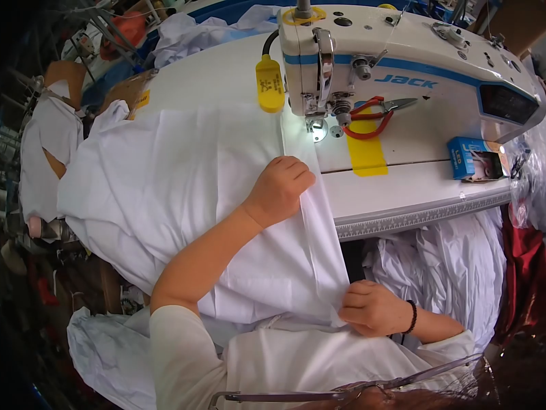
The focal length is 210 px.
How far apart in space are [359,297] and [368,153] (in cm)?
23.9

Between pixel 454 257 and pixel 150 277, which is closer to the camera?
pixel 150 277

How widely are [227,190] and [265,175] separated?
0.086 meters

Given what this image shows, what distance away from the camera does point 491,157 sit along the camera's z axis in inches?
10.46

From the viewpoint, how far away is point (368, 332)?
23.3cm

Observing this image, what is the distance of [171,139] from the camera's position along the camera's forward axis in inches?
15.09

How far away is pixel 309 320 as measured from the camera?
0.352m

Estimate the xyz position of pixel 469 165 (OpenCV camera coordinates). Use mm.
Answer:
(352, -72, 249)

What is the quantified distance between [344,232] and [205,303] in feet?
0.951

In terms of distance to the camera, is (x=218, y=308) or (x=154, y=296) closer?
(x=154, y=296)

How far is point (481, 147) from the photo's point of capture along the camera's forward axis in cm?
24.7

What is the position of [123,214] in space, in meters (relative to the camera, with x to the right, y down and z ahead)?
(-0.305, 0.020, 0.346)

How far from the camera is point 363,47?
13.2 cm

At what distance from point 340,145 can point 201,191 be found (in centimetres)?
25.8

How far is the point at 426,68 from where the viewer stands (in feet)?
0.439

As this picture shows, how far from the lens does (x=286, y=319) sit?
1.224ft

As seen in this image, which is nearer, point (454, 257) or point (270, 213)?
point (270, 213)

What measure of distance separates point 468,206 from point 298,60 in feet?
1.359

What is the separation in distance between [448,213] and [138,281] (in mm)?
630

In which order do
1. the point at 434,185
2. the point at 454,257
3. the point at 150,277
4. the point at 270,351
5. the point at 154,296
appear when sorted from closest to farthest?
the point at 270,351 → the point at 154,296 → the point at 434,185 → the point at 150,277 → the point at 454,257

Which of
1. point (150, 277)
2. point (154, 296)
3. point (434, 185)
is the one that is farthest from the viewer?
point (150, 277)

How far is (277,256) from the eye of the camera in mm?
335

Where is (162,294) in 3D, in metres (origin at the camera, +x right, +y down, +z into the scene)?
(-0.171, 0.133, 0.267)
